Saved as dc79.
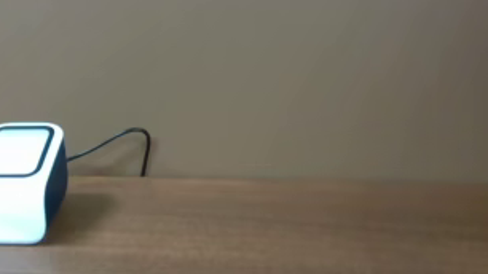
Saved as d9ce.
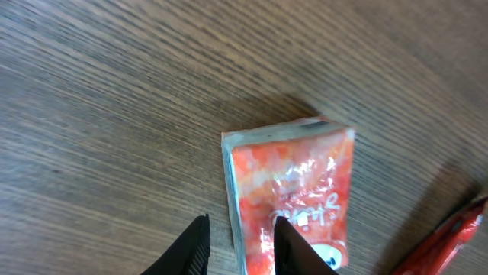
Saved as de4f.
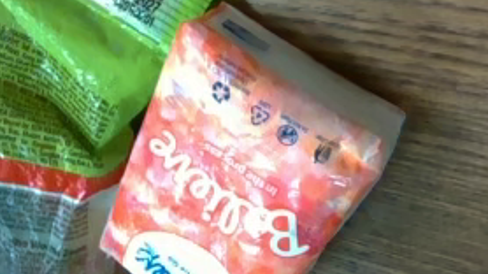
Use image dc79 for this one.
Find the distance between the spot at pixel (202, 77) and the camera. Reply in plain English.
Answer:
About 59.6 centimeters.
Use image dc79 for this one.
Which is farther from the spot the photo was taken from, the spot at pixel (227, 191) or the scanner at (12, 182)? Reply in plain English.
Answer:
The farther one is the spot at pixel (227, 191).
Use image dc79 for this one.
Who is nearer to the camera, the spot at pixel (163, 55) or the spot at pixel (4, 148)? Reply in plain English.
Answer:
the spot at pixel (4, 148)
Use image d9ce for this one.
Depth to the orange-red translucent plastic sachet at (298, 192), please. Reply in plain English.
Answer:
9.5 centimeters from the camera.
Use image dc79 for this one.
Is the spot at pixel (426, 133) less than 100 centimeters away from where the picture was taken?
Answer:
Yes.
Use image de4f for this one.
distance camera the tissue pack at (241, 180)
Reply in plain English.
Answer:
I'd say 12.9 centimeters.
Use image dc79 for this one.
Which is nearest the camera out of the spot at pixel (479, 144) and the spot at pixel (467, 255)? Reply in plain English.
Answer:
The spot at pixel (467, 255) is in front.
